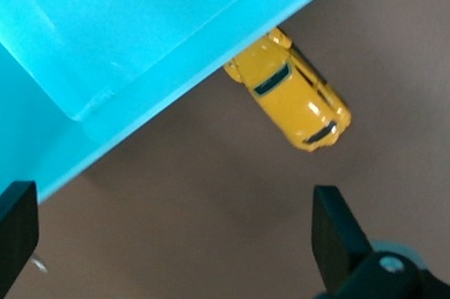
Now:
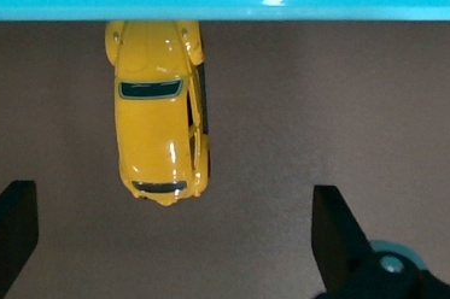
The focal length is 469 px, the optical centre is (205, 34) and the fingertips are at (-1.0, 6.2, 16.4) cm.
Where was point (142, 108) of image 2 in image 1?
[276, 95]
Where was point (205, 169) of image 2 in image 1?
[341, 104]
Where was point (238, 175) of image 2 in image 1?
[366, 94]
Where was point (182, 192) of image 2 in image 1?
[337, 128]
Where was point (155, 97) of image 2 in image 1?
[278, 83]
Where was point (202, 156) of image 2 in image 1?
[333, 98]
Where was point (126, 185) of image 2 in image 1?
[300, 147]
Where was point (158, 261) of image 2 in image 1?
[356, 182]
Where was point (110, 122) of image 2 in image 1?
[264, 115]
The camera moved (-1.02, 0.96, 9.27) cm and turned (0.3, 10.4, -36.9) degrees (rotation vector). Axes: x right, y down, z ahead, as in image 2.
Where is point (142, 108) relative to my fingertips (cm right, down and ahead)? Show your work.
In image 1: (276, 95)
Lens distortion: small
Without the rotation = (276, 95) rotated by (-0.3, -10.4, 36.9) degrees = (145, 101)
Disparity in y = 101 - 108 = -7 px, too small to triangulate
Depth by eye: about 21.8 cm
Right of the camera = (x - centre x) * depth / focal length = (142 - 205) * 21.8 / 469 = -2.9 cm
Down from the camera = (y - centre y) * depth / focal length = (108 - 34) * 21.8 / 469 = 3.4 cm
Offset = (right, down, depth) - fingertips = (-2.9, 3.4, 21.8) - (-1.0, 6.2, 16.4) = (-1.9, -2.8, 5.4) cm
Between the fingers? no
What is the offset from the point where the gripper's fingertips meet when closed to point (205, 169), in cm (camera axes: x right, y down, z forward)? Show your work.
In image 1: (341, 104)
Lens distortion: small
Without the rotation = (341, 104) rotated by (-0.3, -10.4, 36.9) degrees = (191, 145)
Disparity in y = 145 - 169 = -24 px
Pixels from centre = 145 - 34 = 111 px
Depth = (focal length * move down - pixels from centre * move ahead) / disparity = (469 * 0.96 - 111 * 9.27) / (-24) = (450.24 - 1028.97) / (-24) = -578.73 / (-24) = 24.1 cm
Right of the camera = (x - centre x) * depth / focal length = (205 - 205) * 24.1 / 469 = 0.0 cm
Down from the camera = (y - centre y) * depth / focal length = (169 - 34) * 24.1 / 469 = 6.9 cm
Offset = (right, down, depth) - fingertips = (0.0, 6.9, 24.1) - (-1.0, 6.2, 16.4) = (1.0, 0.7, 7.7) cm
Between the fingers? no
